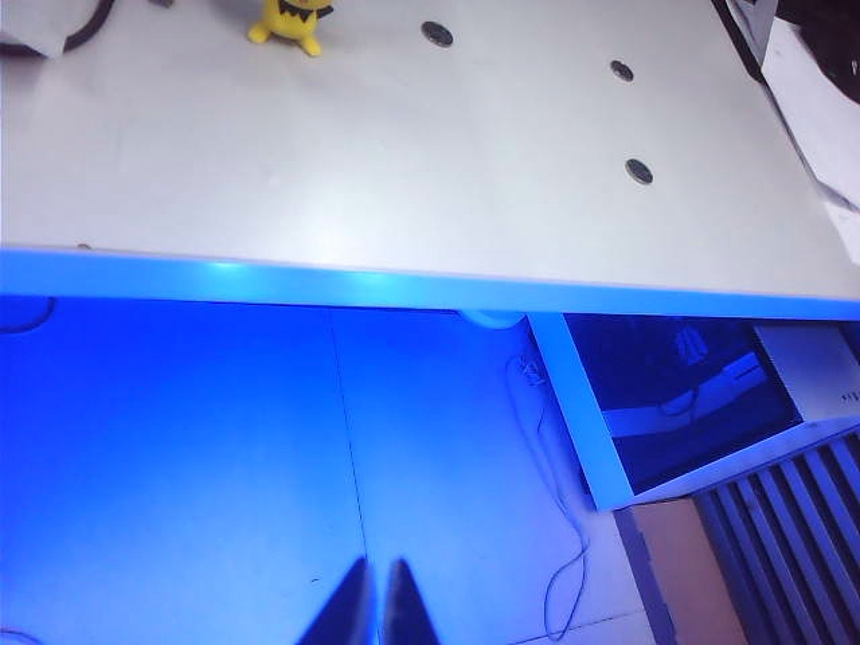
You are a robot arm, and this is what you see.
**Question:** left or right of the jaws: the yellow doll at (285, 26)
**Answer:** Left.

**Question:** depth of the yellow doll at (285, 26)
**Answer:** 26.5 cm.

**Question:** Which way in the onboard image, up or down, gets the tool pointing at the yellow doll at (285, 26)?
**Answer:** Up.

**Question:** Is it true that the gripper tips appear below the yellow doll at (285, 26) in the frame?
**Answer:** Yes.

